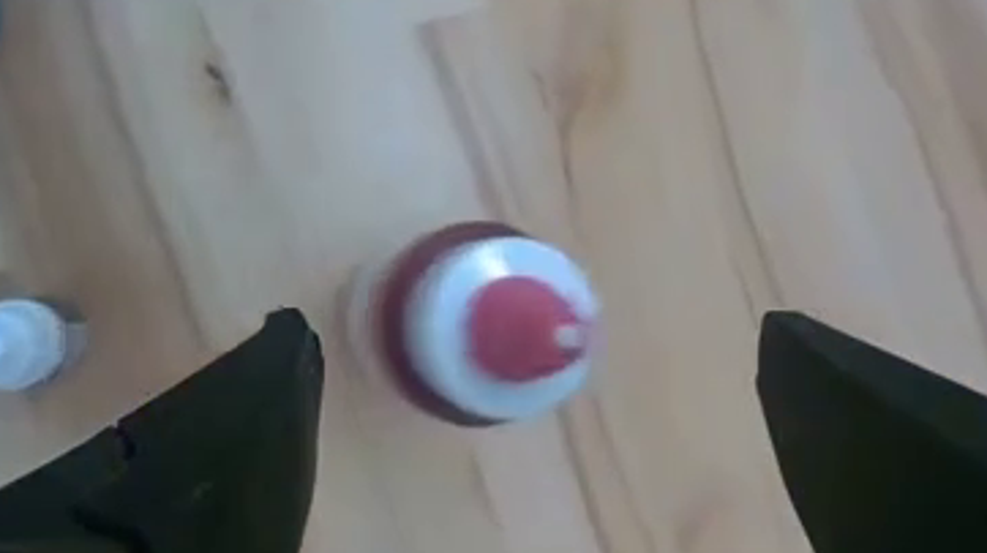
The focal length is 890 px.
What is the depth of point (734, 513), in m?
0.237
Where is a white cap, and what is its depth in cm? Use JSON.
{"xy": [14, 333], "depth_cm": 16.6}
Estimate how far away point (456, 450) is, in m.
0.223
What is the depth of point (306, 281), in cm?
22.0
